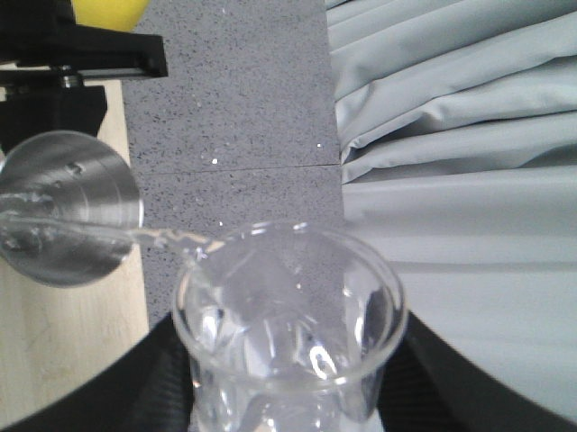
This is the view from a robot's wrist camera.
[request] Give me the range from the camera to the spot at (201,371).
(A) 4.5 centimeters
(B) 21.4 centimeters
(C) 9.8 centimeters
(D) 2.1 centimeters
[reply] (C)
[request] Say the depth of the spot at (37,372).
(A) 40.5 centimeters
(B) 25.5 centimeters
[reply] (B)
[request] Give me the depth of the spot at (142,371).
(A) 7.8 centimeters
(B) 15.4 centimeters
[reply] (A)
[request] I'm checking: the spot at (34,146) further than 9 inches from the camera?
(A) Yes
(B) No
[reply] (B)
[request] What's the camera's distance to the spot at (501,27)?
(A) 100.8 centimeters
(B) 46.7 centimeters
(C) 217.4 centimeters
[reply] (B)
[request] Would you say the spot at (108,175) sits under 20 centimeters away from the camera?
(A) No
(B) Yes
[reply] (B)
